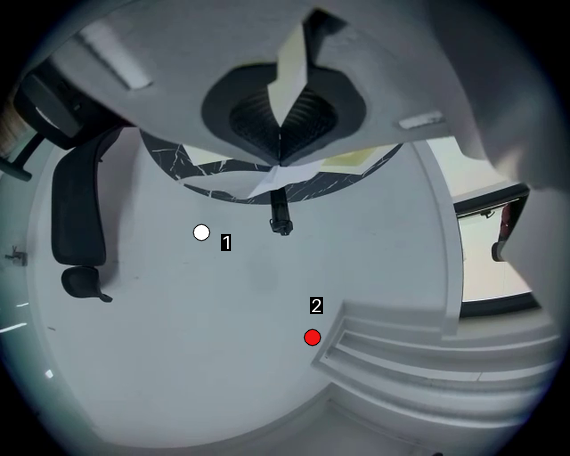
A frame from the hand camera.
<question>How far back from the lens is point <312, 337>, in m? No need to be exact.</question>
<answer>Approx. 0.97 meters.</answer>
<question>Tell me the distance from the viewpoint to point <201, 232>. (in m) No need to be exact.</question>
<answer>Approx. 0.68 meters.</answer>
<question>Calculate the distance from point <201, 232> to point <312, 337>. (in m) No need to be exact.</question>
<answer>Approx. 1.19 meters.</answer>
